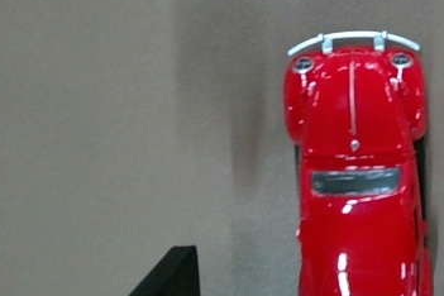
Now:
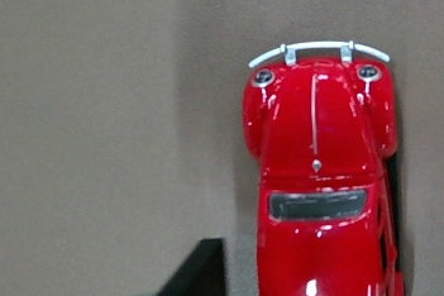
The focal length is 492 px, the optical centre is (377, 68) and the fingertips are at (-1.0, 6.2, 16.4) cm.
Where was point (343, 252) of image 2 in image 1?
[379, 225]
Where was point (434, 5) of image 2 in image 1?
out of view
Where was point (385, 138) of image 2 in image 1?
[416, 121]
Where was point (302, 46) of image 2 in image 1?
[338, 35]
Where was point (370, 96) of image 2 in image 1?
[402, 82]
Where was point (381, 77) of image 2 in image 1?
[412, 65]
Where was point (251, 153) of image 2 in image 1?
[289, 135]
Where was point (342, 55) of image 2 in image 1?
[375, 43]
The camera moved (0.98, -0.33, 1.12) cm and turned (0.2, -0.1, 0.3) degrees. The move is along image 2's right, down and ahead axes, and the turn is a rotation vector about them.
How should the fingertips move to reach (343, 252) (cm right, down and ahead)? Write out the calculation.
In image 1: (379, 225)
Lens distortion: small
Without the rotation = (379, 225) rotated by (-0.2, 0.1, -0.3) degrees = (381, 227)
Disparity in x = 381 - 343 = 38 px
Pixels from centre = 381 - 377 = 4 px
Depth = (focal length * move right - pixels from centre * move ahead) / disparity = (492 * 0.98 - 4 * 1.12) / 38 = (482.16 - 4.48) / 38 = 477.68 / 38 = 12.6 cm
Right of the camera = (x - centre x) * depth / focal length = (343 - 377) * 12.6 / 492 = -0.9 cm
Down from the camera = (y - centre y) * depth / focal length = (252 - 68) * 12.6 / 492 = 4.7 cm
Offset = (right, down, depth) - fingertips = (-0.9, 4.7, 12.6) - (-1.0, 6.2, 16.4) = (0.1, -1.5, -3.8) cm
Would closing now pinch that exact spot? no
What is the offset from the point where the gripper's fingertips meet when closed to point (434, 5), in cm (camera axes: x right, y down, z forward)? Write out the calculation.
In image 1: out of view, so can't triangulate
Estimated depth ~ 15.5 cm
Right of the camera = (x - centre x) * depth / focal length = (434 - 377) * 15.5 / 492 = 1.8 cm
Down from the camera = (y - centre y) * depth / focal length = (5 - 68) * 15.5 / 492 = -2.0 cm
Offset = (right, down, depth) - fingertips = (1.8, -2.0, 15.5) - (-1.0, 6.2, 16.4) = (2.8, -8.2, -0.9) cm
Would closing now pinch that exact spot? no
